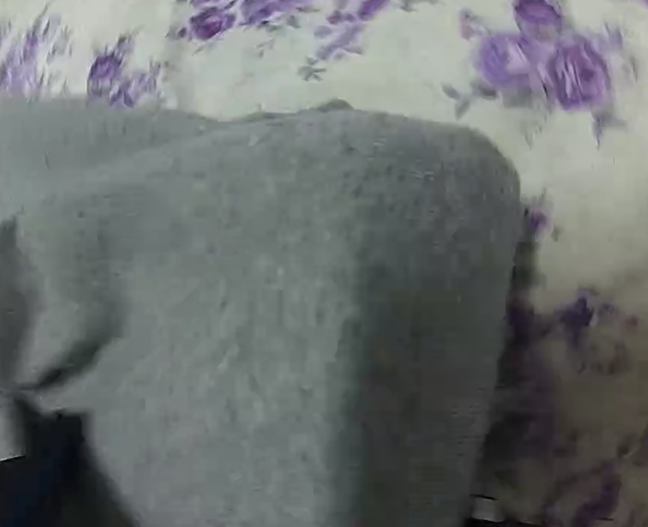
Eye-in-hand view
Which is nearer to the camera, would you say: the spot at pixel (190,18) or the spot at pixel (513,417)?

The spot at pixel (513,417)

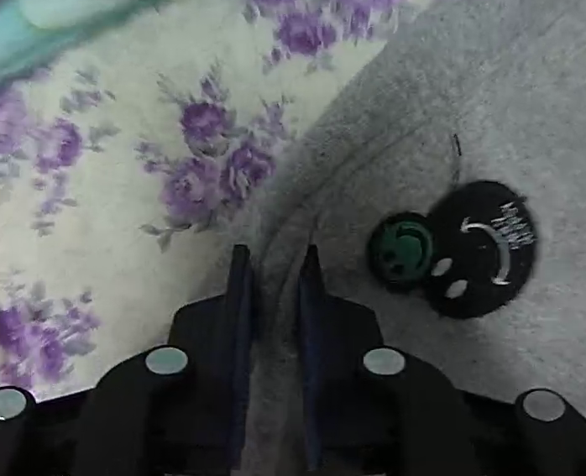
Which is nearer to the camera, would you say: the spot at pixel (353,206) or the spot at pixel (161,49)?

The spot at pixel (353,206)

